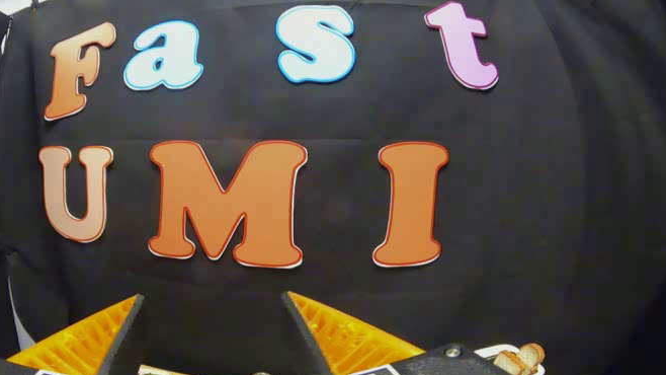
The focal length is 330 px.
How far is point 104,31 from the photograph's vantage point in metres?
0.622

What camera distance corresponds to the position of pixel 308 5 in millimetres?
696

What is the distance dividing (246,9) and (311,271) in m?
0.731

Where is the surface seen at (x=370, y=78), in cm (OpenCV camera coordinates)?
(10.2, -27.5, 71.4)

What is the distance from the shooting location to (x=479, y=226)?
0.741 m

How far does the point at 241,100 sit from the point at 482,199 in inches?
25.10

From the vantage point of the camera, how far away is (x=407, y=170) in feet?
2.378

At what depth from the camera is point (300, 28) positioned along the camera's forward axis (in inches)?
27.35

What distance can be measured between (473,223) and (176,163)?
728 mm

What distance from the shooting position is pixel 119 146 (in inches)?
25.72

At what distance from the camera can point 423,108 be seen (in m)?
0.726

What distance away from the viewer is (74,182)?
0.644 m

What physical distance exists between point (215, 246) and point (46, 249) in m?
0.533

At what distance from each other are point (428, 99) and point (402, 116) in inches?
3.40

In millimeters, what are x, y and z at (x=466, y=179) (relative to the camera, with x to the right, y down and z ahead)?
(328, -10, 738)

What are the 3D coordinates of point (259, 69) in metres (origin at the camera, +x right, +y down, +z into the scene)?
(-0.156, -0.307, 0.687)

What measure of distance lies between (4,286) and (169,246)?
627mm

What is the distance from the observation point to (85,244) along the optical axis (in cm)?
65.6
